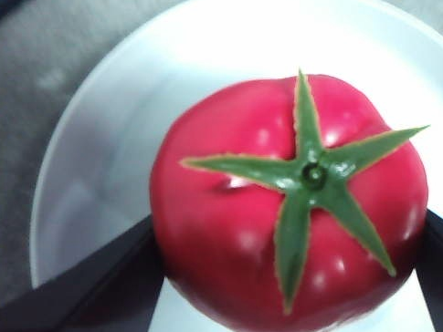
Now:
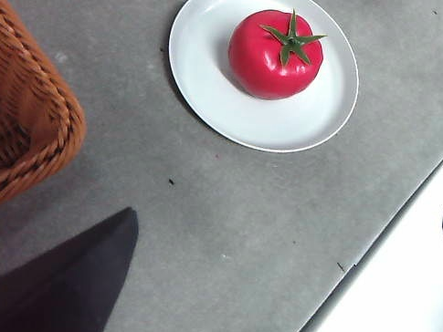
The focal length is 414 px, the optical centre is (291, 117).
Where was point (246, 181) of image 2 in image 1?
out of view
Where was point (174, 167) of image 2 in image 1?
out of view
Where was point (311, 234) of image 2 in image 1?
out of view
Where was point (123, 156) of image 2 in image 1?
out of view
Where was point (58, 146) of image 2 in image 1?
out of view
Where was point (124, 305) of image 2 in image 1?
out of view
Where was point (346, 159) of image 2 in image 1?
out of view
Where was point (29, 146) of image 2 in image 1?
out of view
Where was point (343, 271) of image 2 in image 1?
out of view
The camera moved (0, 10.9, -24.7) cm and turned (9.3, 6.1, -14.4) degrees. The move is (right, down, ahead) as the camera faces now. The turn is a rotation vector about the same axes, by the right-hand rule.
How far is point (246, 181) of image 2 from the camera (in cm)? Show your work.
In image 1: out of view, so can't triangulate
Depth by eye ≈ 35.8 cm
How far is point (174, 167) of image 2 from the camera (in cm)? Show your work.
In image 1: out of view, so can't triangulate
Depth by eye ≈ 34.0 cm
